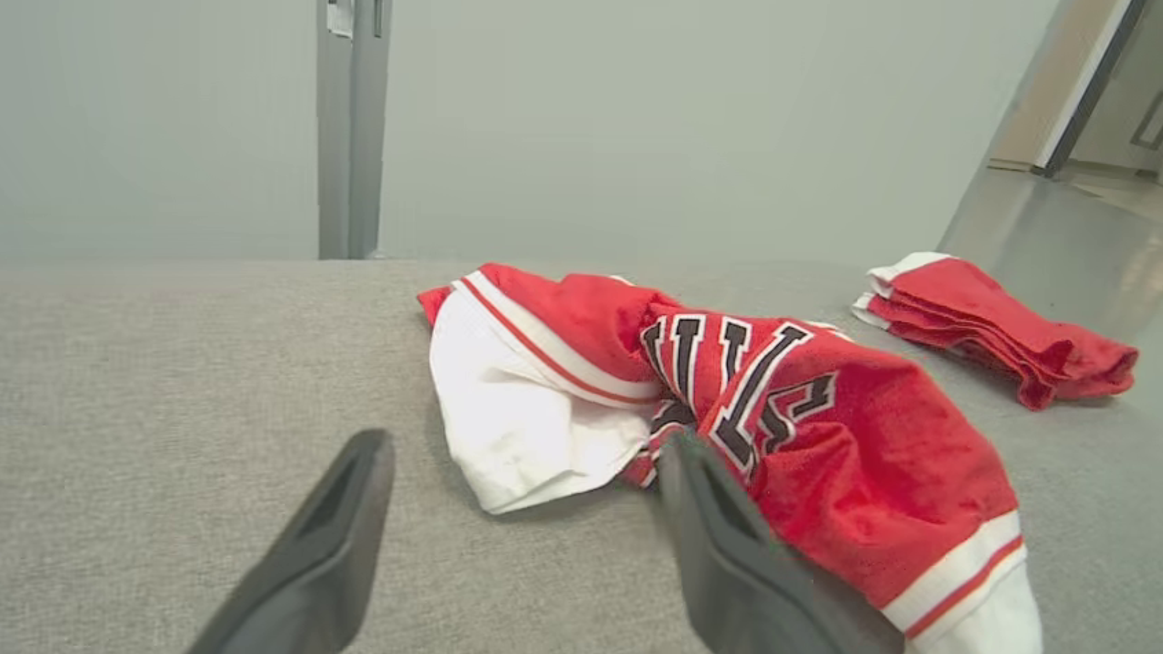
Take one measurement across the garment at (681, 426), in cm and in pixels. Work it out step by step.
True span ≈ 25.4 cm
Opposite edges: (444, 288), (1040, 635)
Span in pixels = √((1040 - 444)² + (635 - 288)²) = 690 px
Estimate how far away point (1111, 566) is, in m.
0.310
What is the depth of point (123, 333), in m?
0.321
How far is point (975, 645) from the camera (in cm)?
21.2
